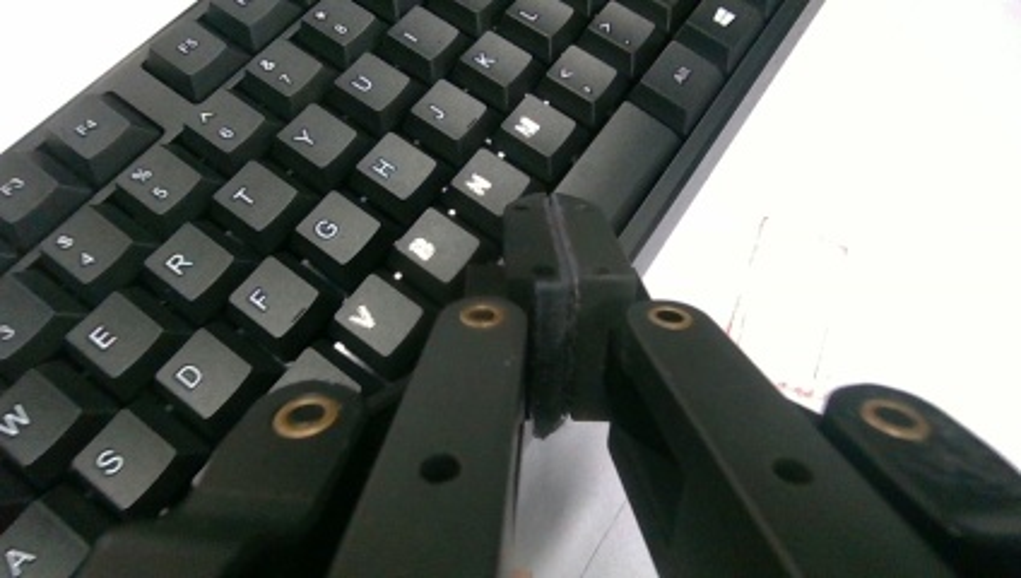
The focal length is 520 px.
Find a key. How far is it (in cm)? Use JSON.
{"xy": [193, 61], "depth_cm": 12.2}
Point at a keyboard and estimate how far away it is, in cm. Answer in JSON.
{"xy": [256, 196], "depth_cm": 11.0}
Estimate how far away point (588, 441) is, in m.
0.116
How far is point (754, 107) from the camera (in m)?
0.150
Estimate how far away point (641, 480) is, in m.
0.078
